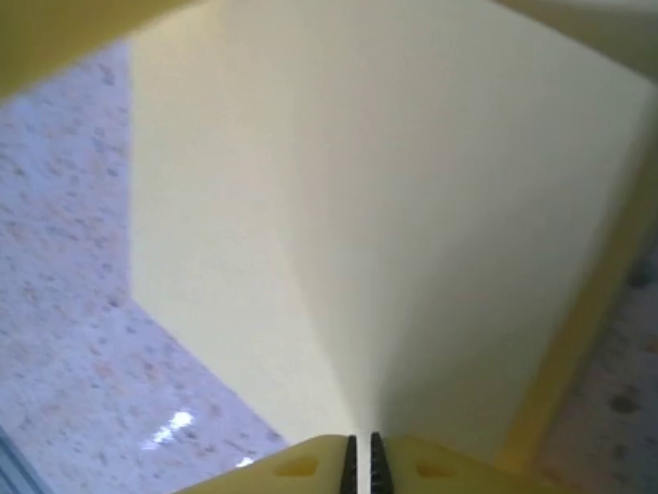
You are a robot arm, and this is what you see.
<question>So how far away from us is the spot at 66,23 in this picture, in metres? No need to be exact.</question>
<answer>roughly 0.07 metres</answer>
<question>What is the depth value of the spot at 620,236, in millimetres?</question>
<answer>roughly 66 millimetres</answer>
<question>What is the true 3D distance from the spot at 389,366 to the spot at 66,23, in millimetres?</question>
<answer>roughly 64 millimetres</answer>
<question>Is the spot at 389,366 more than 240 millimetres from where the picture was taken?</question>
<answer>no</answer>
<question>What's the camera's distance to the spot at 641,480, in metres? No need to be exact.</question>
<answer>roughly 0.07 metres</answer>
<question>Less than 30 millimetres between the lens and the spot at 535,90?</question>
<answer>no</answer>
